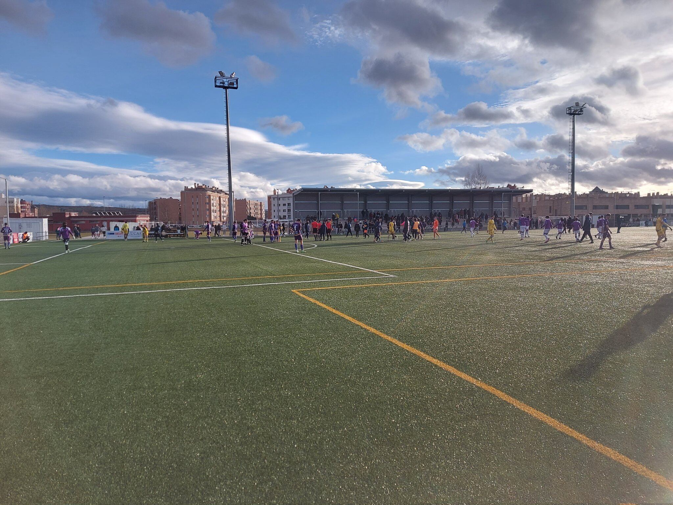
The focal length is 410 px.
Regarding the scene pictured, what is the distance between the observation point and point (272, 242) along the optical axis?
35.2 metres

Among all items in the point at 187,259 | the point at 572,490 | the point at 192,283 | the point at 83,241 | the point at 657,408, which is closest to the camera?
the point at 572,490

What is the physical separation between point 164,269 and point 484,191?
60.3 meters

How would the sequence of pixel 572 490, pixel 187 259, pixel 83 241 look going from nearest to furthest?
pixel 572 490 → pixel 187 259 → pixel 83 241

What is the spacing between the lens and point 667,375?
458 cm

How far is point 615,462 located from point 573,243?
28.0 meters

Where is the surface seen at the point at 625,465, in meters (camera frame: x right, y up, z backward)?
(2.09, -1.54, -2.98)

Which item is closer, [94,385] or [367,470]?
[367,470]

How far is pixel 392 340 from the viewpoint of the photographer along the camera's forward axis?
5.91 meters

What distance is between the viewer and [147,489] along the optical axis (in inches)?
108

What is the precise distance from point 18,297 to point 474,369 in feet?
34.6

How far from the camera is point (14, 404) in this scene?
3.98m

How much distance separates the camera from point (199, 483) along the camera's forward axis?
281 cm

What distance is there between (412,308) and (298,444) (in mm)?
5160

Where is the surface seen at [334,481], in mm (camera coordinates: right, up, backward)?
(-15, -1559, -2809)

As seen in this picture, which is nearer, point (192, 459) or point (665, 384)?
point (192, 459)

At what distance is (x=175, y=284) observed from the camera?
11.6 metres

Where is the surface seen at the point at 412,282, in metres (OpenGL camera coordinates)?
(2.08, -0.82, -11.30)

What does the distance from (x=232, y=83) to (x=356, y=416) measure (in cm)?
4765

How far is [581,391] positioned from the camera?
13.6 feet

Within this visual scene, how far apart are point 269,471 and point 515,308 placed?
6.40 meters

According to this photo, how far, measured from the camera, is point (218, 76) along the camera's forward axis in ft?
147
